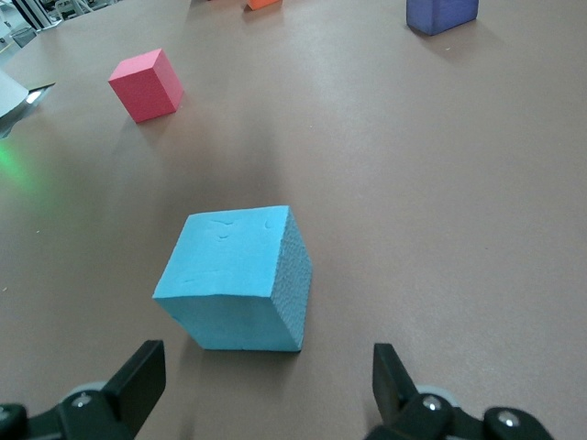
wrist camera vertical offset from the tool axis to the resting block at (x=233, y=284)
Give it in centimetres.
2.9 centimeters up
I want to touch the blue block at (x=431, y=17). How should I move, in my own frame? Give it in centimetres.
16.6 centimeters right, 26.0 centimeters up and 26.1 centimeters forward
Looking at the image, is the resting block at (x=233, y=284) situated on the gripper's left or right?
Left
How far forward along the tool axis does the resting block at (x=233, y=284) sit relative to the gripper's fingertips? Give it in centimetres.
Roughly 0.8 centimeters
